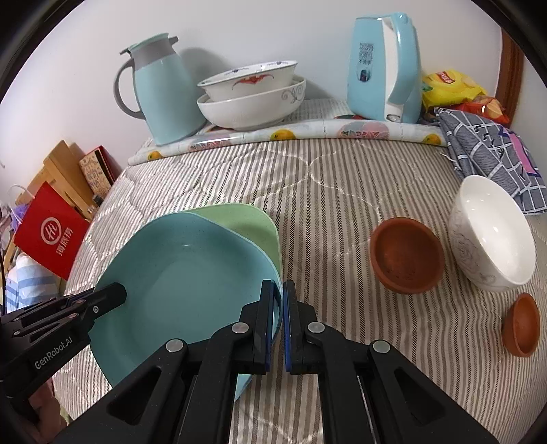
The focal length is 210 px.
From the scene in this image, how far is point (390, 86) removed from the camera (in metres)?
0.226

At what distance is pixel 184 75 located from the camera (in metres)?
0.295

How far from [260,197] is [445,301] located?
0.227 meters

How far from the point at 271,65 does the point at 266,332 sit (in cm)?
45.7

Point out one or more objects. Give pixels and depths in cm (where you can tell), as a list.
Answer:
- large brown bowl (407, 255): 16.4 cm
- small brown bowl (521, 324)
- checked cloth (492, 153)
- blue plate (191, 273): 15.0 cm
- white bowl (492, 236)
- fruit-print mat (290, 133): 28.7 cm

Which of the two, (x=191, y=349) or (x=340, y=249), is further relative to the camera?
(x=340, y=249)

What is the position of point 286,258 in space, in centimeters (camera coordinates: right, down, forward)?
(0.8, 2.4, 19.5)

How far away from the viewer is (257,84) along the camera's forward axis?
0.250m

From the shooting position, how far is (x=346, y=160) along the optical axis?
0.846 feet

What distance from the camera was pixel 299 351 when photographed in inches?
2.66

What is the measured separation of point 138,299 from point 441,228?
0.996ft

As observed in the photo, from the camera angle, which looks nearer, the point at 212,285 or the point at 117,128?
the point at 212,285

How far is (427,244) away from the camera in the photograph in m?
0.152

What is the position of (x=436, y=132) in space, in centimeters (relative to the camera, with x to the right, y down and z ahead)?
(25.5, -16.1, 23.8)

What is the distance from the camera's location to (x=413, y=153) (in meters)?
0.254

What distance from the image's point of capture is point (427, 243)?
15.2 centimetres

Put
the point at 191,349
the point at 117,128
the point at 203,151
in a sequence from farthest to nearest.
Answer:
the point at 117,128 → the point at 203,151 → the point at 191,349

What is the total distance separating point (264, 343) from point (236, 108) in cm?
29.5
